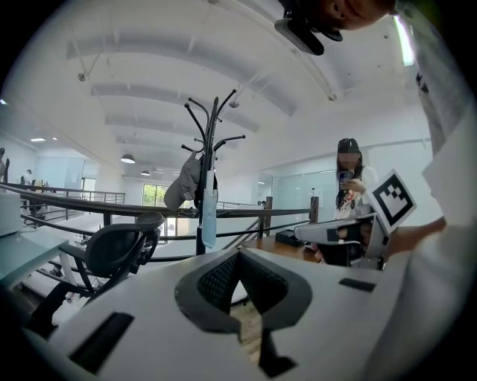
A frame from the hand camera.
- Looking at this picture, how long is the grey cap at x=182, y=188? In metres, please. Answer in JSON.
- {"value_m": 0.25}
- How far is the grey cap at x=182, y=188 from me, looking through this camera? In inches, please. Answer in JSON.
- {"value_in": 18}
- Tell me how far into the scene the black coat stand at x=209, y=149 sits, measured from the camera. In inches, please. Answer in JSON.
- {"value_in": 22}
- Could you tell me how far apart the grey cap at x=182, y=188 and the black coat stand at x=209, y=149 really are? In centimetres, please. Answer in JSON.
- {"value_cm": 24}
